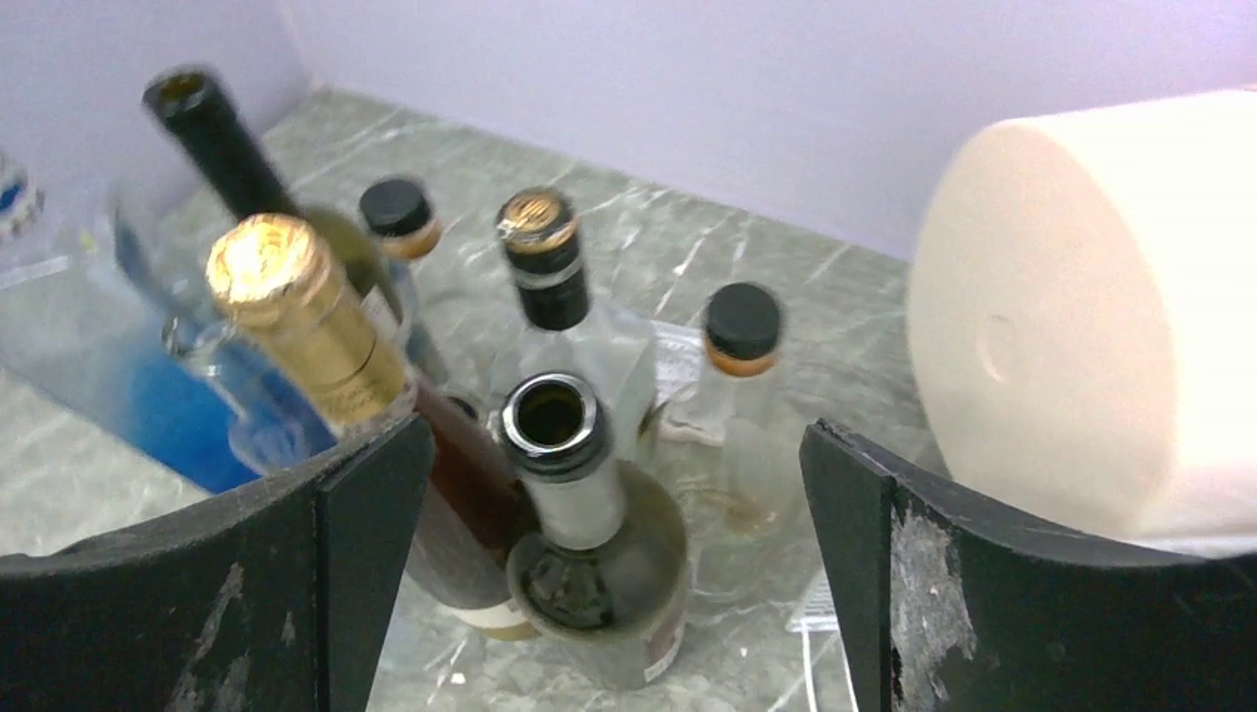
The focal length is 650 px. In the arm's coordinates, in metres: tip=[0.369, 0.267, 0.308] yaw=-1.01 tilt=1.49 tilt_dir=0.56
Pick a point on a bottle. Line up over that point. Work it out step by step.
Bottle: pixel (595, 571)
Going straight down, the gripper lands at: (636, 569)
Offset right in the image ≈ -0.015 m
Offset up in the image ≈ -0.003 m
Image right, in the arm's axes = (cos(yaw), sin(yaw)) = (cos(-1.01), sin(-1.01)) = (0.532, -0.847)
Image up, in the arm's axes = (-sin(yaw), cos(yaw)) = (0.847, 0.532)
Move = offset right × image right + offset up × image up = -0.015 × (0.532, -0.847) + (-0.003) × (0.847, 0.532) = (-0.011, 0.011) m
Target = tip + move = (0.369, 0.267) + (-0.011, 0.011) = (0.358, 0.278) m
Distance to move = √((-0.011)² + 0.011²) = 0.016 m
Lined up to begin with (within 0.02 m)? 0.016 < 0.02, so yes
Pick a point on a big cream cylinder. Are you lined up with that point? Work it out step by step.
Big cream cylinder: pixel (1084, 285)
Going straight down, the gripper lands at: (636, 569)
Offset right in the image ≈ 0.196 m
Offset up in the image ≈ 0.115 m
Image right, in the arm's axes = (cos(yaw), sin(yaw)) = (cos(-1.01), sin(-1.01)) = (0.532, -0.847)
Image up, in the arm's axes = (-sin(yaw), cos(yaw)) = (0.847, 0.532)
Move = offset right × image right + offset up × image up = 0.196 × (0.532, -0.847) + 0.115 × (0.847, 0.532) = (0.202, -0.105) m
Target = tip + move = (0.369, 0.267) + (0.202, -0.105) = (0.571, 0.162) m
Distance to move = √(0.202² + (-0.105)²) = 0.228 m
Lined up (within 0.02 m)? 0.228 ≥ 0.02, so no
